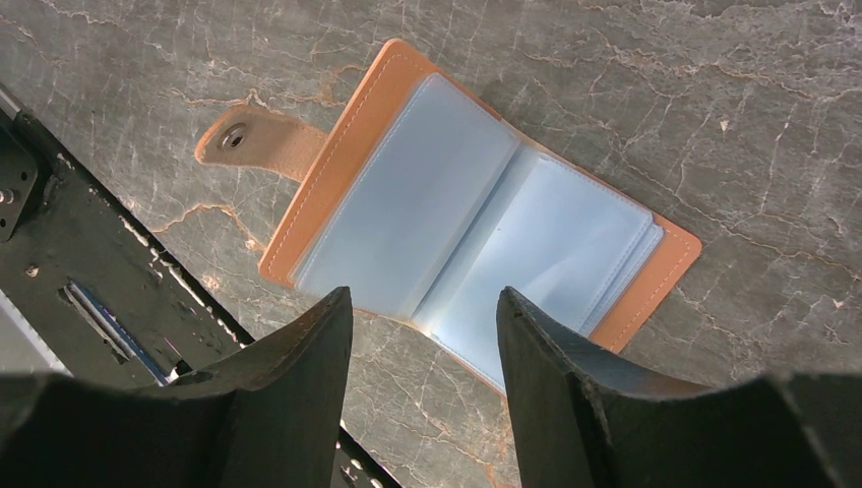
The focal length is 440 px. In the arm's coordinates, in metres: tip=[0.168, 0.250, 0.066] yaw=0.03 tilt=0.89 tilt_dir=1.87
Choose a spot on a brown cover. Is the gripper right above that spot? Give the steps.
Brown cover: pixel (399, 68)
Going straight down, the gripper lands at: (460, 279)
Gap right in the picture: about -0.009 m
Gap up in the picture: about 0.077 m
Picture right, in the arm's axes = (cos(yaw), sin(yaw)) = (cos(0.03), sin(0.03)) = (1.000, 0.030)
Picture up, in the arm's axes = (-sin(yaw), cos(yaw)) = (-0.030, 1.000)
Move = gap right * picture right + gap up * picture up = -0.009 * (1.000, 0.030) + 0.077 * (-0.030, 1.000) = (-0.011, 0.077) m
New position = tip + move = (0.168, 0.250) + (-0.011, 0.077) = (0.157, 0.327) m
Length of the move = sqrt((-0.011)^2 + 0.077^2) = 0.078 m
Lined up (within 0.02 m)? 0.078 >= 0.02, so no
